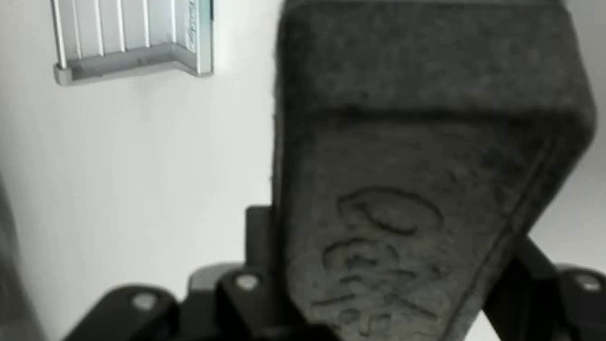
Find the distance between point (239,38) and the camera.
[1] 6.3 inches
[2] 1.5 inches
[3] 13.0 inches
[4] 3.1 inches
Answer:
[3]
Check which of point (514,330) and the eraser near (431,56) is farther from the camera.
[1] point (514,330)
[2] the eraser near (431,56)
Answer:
[1]
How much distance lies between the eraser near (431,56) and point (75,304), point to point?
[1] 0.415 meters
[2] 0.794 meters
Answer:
[2]
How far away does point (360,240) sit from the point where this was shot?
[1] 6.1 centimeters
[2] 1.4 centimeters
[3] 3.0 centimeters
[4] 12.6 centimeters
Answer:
[4]
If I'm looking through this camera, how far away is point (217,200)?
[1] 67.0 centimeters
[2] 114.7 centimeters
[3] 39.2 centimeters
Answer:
[3]
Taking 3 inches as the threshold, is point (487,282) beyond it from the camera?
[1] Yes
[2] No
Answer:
[1]
